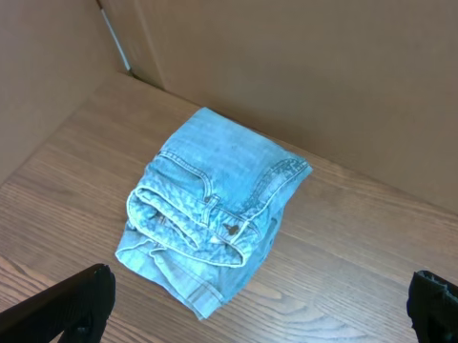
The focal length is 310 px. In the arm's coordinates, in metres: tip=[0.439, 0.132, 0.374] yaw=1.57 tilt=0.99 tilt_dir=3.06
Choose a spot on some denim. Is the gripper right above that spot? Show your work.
Denim: pixel (222, 177)
Spot straight below the gripper: (225, 334)
Gap right in the picture ≈ -0.021 m
Gap up in the picture ≈ 0.214 m
Picture right, in the arm's axes = (cos(yaw), sin(yaw)) = (cos(1.57), sin(1.57)) = (0.001, 1.000)
Picture up, in the arm's axes = (-sin(yaw), cos(yaw)) = (-1.000, 0.001)
Move = gap right × picture right + gap up × picture up = -0.021 × (0.001, 1.000) + 0.214 × (-1.000, 0.001) = (-0.214, -0.021) m
Target = tip + move = (0.439, 0.132) + (-0.214, -0.021) = (0.225, 0.111) m
Distance to move = √((-0.214)² + (-0.021)²) = 0.215 m
Lined up (within 0.02 m)? 0.215 ≥ 0.02, so no
